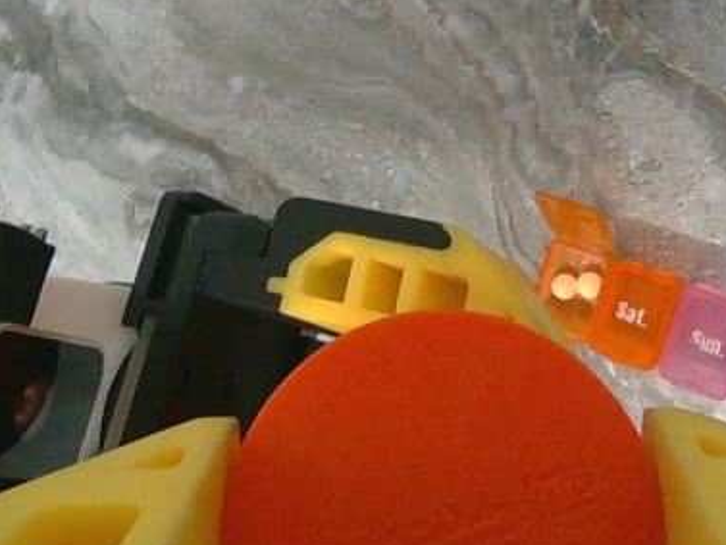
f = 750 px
Question: For the pill box at x=688, y=324, the stationary target, which direction must the cap at x=447, y=440 be moved horizontally in the image?
A: right B: left
Answer: A

Question: The pill box at x=688, y=324 is staying where it is; to get the cap at x=447, y=440 there, must it go farther from the camera or closer to it?
A: closer B: farther
Answer: B

